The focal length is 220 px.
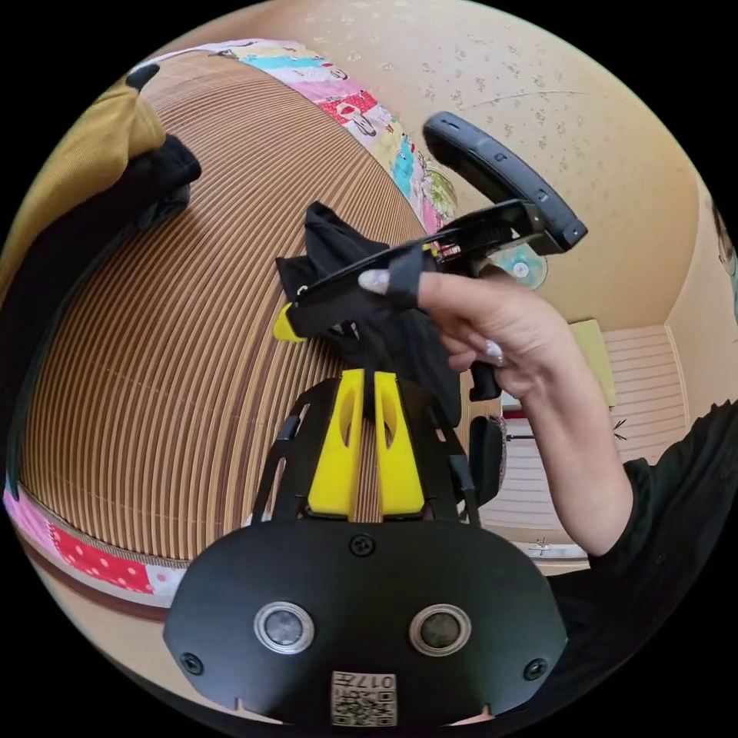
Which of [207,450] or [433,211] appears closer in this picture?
[207,450]

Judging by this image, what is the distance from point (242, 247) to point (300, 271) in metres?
0.07

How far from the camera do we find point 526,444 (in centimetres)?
196.8

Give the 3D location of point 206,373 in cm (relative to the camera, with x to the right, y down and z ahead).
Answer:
(-13.6, -0.2, 14.6)

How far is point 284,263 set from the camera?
0.20 m

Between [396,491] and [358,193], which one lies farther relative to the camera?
[358,193]

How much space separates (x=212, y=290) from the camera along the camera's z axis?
151 millimetres

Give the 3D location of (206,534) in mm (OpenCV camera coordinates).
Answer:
(-141, 133, 119)

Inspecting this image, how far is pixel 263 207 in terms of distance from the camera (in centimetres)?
18.7

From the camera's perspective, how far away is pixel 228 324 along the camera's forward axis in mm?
163

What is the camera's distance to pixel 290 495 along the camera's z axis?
0.06 metres

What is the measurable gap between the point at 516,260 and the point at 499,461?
4.034ft

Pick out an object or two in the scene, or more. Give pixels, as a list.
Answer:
- black shirt (400,346)

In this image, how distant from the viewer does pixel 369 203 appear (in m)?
0.36

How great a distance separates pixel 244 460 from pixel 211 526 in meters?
0.07

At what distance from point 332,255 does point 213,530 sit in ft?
1.04

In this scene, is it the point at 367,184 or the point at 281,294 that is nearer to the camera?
the point at 281,294

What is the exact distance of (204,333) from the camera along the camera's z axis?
14.5cm
